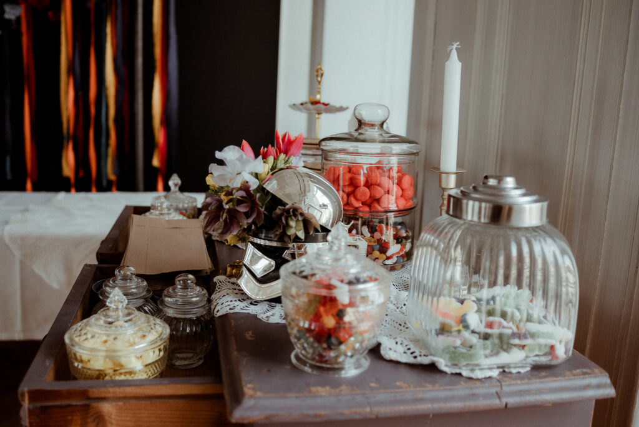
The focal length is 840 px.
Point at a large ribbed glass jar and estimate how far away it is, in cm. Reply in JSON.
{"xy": [493, 281], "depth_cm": 106.0}
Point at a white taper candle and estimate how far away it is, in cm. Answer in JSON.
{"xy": [451, 110], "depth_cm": 143.1}
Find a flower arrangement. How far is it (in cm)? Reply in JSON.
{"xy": [250, 195], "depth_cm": 126.2}
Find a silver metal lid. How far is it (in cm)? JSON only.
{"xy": [498, 203], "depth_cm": 104.3}
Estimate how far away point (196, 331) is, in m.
1.28
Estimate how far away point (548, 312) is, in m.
1.07
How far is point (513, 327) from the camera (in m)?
1.05
